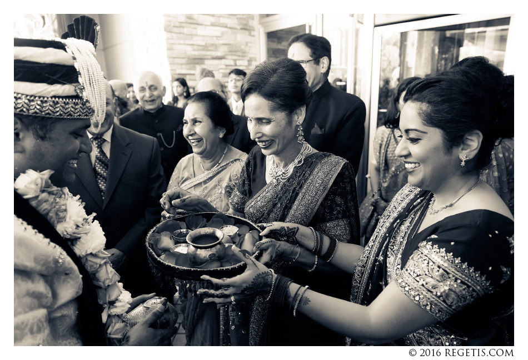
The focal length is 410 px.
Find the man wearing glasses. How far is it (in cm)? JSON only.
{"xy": [328, 103], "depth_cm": 201.6}
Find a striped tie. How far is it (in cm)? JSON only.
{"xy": [100, 164], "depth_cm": 146.9}
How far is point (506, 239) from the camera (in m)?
0.817
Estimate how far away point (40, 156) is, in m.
0.785
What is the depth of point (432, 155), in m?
0.885
